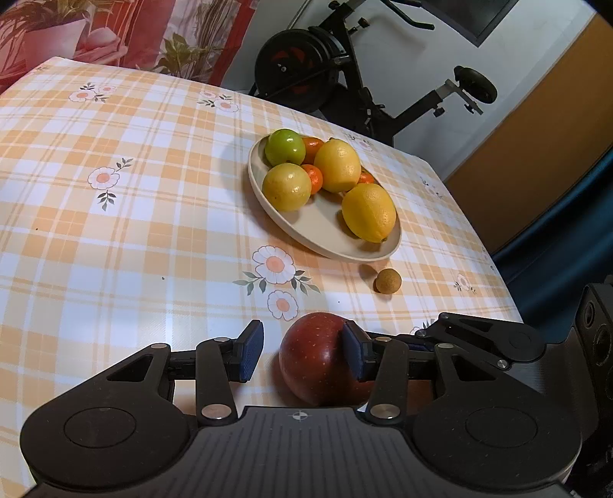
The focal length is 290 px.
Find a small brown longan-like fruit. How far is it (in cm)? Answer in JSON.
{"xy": [388, 281], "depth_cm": 27.3}
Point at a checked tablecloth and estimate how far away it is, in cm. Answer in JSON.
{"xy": [115, 230], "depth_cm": 18.7}
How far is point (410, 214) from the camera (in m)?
0.422
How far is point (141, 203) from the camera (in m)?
0.211
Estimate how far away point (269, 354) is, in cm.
19.6
